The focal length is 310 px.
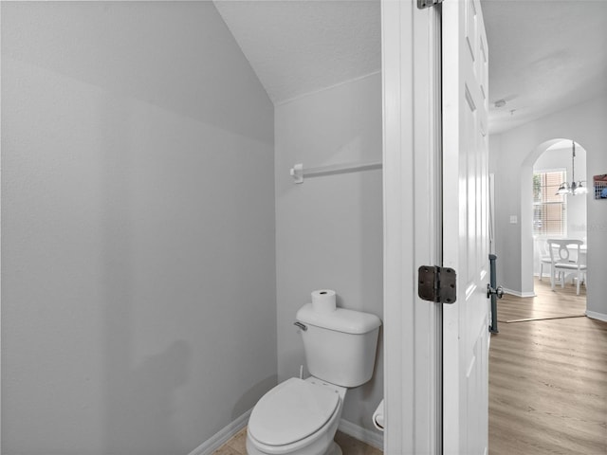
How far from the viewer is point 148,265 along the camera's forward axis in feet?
4.30

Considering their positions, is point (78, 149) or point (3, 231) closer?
point (3, 231)

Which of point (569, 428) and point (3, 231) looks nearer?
point (3, 231)

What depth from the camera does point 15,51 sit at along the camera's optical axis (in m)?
0.97

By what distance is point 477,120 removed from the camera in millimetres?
1044

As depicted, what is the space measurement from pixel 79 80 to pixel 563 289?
6.19 metres

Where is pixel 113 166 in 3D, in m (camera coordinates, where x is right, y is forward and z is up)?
(-0.75, 1.20, 0.24)

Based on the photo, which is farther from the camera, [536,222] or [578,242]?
[536,222]

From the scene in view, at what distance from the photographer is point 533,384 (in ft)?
6.86

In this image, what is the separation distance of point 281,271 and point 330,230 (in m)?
0.45

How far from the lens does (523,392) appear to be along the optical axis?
6.55ft

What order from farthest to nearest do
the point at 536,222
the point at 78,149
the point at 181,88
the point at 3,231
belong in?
the point at 536,222
the point at 181,88
the point at 78,149
the point at 3,231

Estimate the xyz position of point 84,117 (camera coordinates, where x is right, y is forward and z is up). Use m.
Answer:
(-0.81, 1.13, 0.41)

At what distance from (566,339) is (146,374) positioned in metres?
3.45

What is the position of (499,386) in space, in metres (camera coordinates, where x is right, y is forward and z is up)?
(1.33, 2.08, -1.08)

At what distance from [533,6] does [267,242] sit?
204cm

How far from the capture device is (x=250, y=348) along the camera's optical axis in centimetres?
179

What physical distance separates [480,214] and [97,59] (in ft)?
5.10

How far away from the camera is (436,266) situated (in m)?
0.73

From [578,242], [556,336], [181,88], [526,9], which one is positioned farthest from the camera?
[578,242]

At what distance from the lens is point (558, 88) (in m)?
2.87

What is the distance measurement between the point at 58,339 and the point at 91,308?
132mm

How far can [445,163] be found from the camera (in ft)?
2.37
